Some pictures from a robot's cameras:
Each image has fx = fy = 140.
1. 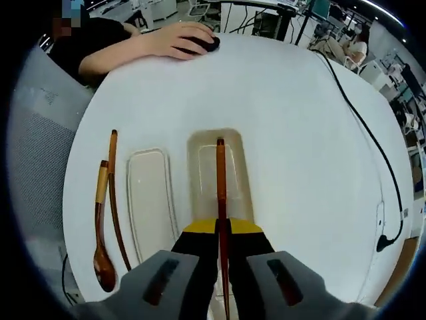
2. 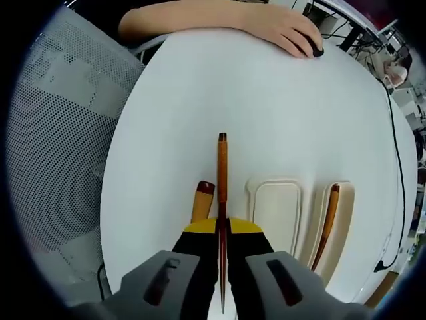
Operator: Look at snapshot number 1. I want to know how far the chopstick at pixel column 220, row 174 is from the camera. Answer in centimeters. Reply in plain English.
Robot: The distance from the camera to the chopstick at pixel column 220, row 174 comes out to 12.5cm.
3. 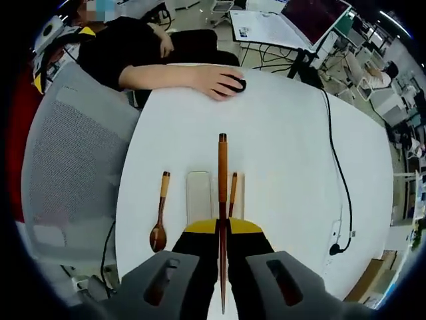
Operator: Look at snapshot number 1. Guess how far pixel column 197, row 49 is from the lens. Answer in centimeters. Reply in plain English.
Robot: The estimated depth of pixel column 197, row 49 from the camera is 20.5cm.
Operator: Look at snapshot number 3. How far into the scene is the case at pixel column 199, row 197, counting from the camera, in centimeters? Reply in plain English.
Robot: From the lens, the case at pixel column 199, row 197 is about 27.9cm away.
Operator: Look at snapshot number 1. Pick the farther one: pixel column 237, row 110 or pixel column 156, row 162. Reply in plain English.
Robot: Comparing pixel column 156, row 162 and pixel column 237, row 110, the more distant object is pixel column 237, row 110.
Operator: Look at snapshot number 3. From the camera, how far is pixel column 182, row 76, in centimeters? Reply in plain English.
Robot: Measured from the camera, pixel column 182, row 76 is 32.7cm away.
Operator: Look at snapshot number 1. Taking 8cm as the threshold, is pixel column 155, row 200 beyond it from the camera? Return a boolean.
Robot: true
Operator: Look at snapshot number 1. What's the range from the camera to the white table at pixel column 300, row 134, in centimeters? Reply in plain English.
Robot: The distance from the camera to the white table at pixel column 300, row 134 comes out to 16.1cm.
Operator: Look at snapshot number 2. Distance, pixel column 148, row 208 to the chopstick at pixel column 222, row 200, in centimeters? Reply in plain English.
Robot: The real-world distance between pixel column 148, row 208 and the chopstick at pixel column 222, row 200 is approximately 7.6cm.
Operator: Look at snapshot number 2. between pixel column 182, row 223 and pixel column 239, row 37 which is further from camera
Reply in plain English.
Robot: From the camera's viewpoint, the farther of pixel column 182, row 223 and pixel column 239, row 37 is pixel column 239, row 37.
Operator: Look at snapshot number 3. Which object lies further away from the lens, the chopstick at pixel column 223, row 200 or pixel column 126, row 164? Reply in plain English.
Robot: Comparing pixel column 126, row 164 and the chopstick at pixel column 223, row 200, the more distant object is pixel column 126, row 164.
